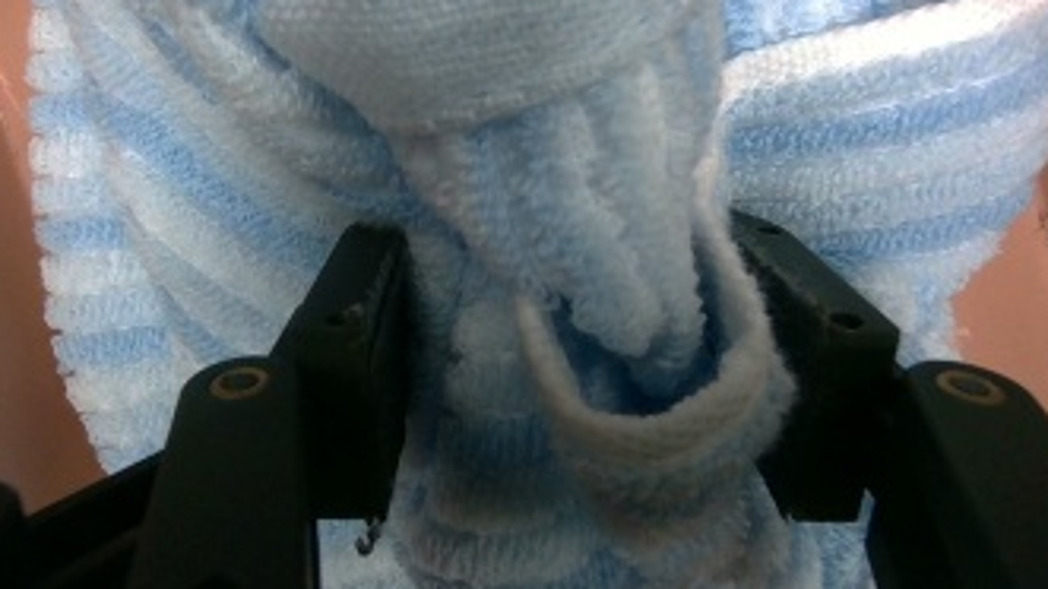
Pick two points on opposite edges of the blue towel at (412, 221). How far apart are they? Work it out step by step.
Actual span: about 13.6 cm
Edges: (39, 221), (1008, 221)
Span in pixels = 1008 - 39 = 969 px
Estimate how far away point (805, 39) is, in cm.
8.6
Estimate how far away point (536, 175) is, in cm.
7.6
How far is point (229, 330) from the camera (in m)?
0.094
